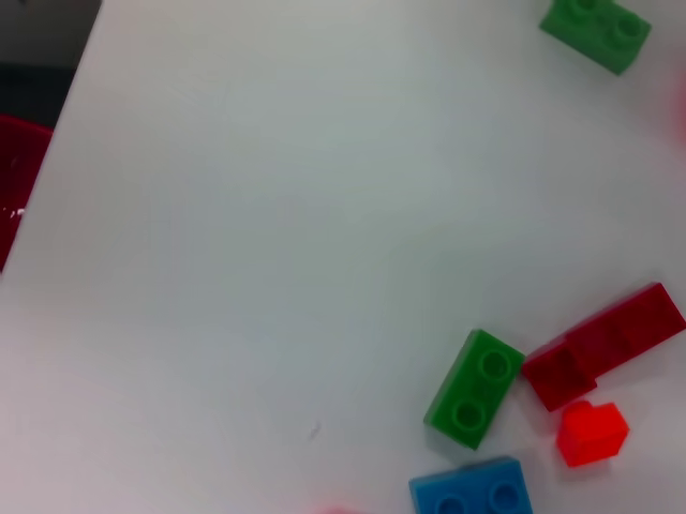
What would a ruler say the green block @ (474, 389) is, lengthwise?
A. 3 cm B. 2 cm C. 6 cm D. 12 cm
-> A
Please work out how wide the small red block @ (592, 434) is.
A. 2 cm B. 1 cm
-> A
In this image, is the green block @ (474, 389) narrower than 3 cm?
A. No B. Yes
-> B
